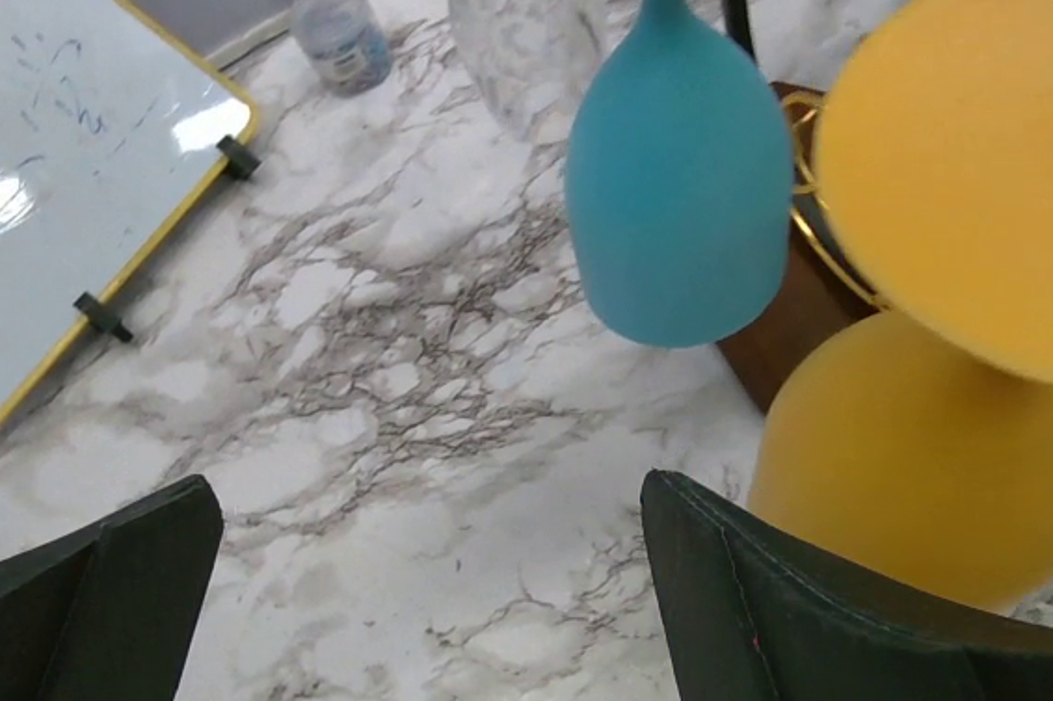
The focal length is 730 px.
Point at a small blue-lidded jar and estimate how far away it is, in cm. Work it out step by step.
Location: (339, 34)
Edge pixels: (307, 55), (375, 20)
Apparent size = √((375 - 307)² + (55 - 20)²) = 76 px
Physical size ≈ 5.4 cm
Depth = focal length × physical size / apparent size = 730 × 5.4 / 76 = 51.9 cm
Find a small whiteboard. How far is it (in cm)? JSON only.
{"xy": [41, 131], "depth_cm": 49.4}
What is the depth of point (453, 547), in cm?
38.3
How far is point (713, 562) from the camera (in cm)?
11.0
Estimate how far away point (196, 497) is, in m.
0.136
